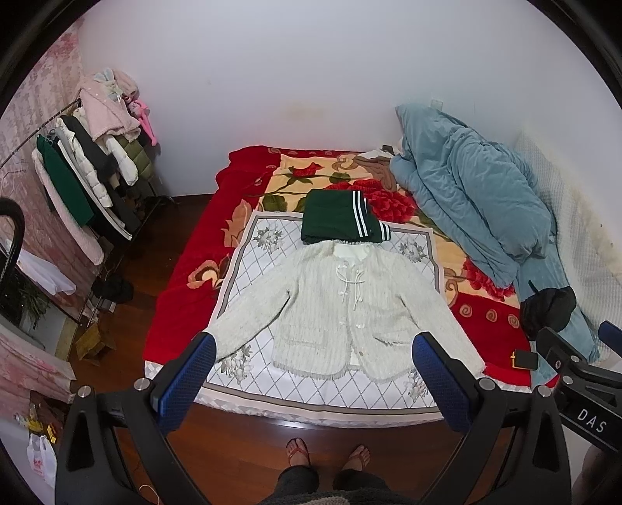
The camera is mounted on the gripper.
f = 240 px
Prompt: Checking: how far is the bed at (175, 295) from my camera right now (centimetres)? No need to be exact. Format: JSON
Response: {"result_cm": 82}

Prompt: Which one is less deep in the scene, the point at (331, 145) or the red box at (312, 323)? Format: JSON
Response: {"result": null}

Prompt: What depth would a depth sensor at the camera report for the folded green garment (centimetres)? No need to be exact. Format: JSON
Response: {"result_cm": 95}

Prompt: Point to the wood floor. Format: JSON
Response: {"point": [249, 446]}

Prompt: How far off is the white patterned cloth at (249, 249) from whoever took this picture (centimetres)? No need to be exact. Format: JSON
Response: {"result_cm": 96}

